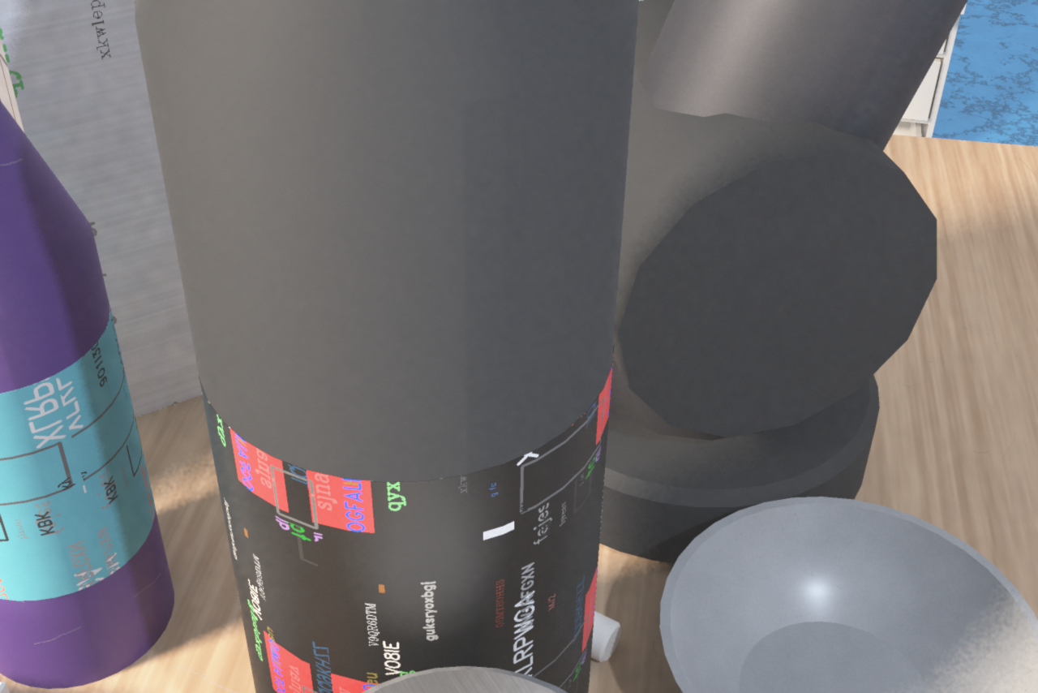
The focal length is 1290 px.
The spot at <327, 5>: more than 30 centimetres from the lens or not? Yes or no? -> no
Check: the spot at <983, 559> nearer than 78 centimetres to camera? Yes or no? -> yes
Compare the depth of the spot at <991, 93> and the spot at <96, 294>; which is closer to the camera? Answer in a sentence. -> Between the spot at <991, 93> and the spot at <96, 294>, the one more in the foreground is the spot at <96, 294>.
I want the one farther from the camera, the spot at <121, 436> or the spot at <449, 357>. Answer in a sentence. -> Of the spot at <121, 436> and the spot at <449, 357>, the more distant from the viewpoint is the spot at <121, 436>.
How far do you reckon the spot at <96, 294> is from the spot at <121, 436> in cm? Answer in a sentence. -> The direct distance between the spot at <96, 294> and the spot at <121, 436> works out to 4.6 centimetres.
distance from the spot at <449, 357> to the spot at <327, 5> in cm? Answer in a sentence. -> The distance separating the spot at <449, 357> and the spot at <327, 5> is roughly 6.4 centimetres.
